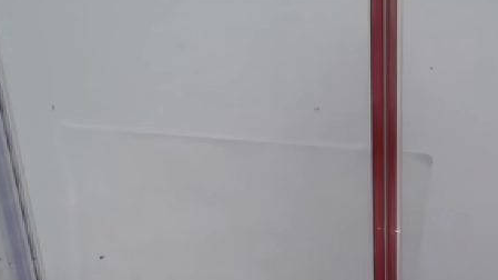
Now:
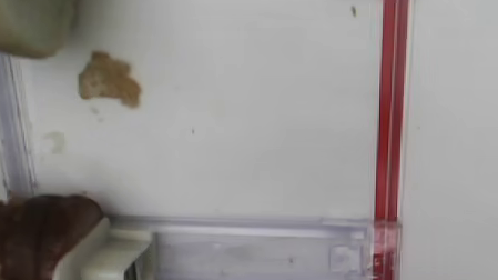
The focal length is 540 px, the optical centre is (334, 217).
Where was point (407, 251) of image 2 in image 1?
out of view
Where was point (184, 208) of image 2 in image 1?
out of view
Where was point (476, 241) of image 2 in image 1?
out of view
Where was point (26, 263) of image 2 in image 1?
out of view
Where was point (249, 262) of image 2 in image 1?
out of view
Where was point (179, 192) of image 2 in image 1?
out of view
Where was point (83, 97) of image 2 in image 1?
out of view
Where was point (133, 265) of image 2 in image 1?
out of view
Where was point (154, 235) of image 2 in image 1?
out of view
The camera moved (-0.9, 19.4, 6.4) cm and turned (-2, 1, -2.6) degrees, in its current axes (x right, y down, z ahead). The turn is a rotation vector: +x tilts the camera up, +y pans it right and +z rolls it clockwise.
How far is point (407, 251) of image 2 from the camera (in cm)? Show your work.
In image 1: out of view, so can't triangulate
Depth: about 24.8 cm
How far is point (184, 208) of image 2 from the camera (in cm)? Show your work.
In image 1: out of view, so can't triangulate
Depth: about 24.5 cm
